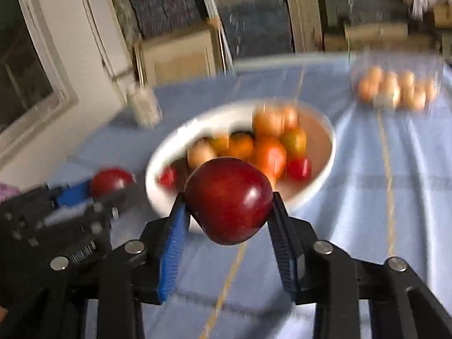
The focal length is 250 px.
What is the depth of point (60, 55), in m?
1.202
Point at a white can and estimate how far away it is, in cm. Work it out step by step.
Position in the image: (143, 100)
Edge pixels: (132, 110), (157, 100)
Size in pixels = sqrt((157 - 132)**2 + (110 - 100)**2) = 27 px
Physical size ~ 6.0 cm
Distance from the camera = focal length * physical size / size in pixels = 250 * 6.0 / 27 = 55.6 cm
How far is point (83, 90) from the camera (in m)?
1.365
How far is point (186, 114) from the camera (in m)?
0.562
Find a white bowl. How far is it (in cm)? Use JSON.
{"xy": [225, 119], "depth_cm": 43.7}
